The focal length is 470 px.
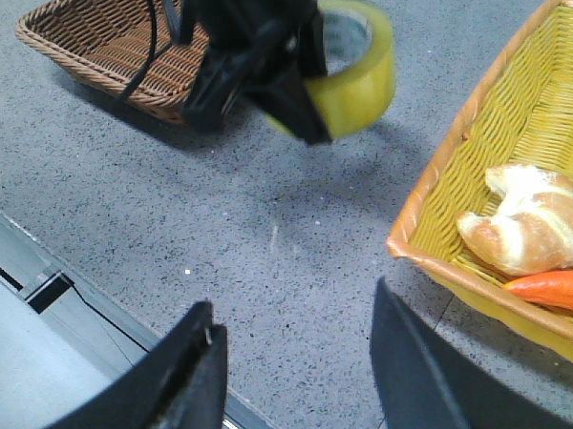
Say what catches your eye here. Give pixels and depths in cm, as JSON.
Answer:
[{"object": "carrot", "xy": [557, 291], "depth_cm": 30.5}, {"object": "tape", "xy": [361, 66], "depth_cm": 31.7}]

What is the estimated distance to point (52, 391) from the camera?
3.716 ft

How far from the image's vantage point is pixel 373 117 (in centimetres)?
34.2

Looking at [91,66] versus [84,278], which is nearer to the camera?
[84,278]

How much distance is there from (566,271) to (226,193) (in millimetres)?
268

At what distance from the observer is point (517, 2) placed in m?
0.613

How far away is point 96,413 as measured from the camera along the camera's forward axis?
70mm

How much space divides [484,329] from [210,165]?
0.882 feet

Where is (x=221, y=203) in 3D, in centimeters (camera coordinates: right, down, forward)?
(-5.8, -1.0, 41.3)

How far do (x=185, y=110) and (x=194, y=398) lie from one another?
20.9 centimetres

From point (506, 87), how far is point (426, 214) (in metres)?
0.192

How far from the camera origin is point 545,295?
307 millimetres

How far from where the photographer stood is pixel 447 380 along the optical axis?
75 millimetres

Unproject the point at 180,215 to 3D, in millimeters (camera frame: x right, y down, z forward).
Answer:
(-92, 1, 406)

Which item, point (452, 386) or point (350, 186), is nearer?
point (452, 386)

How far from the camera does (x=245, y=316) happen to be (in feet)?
1.132

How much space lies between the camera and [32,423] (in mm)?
1089

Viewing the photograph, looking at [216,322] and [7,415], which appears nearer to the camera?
[216,322]
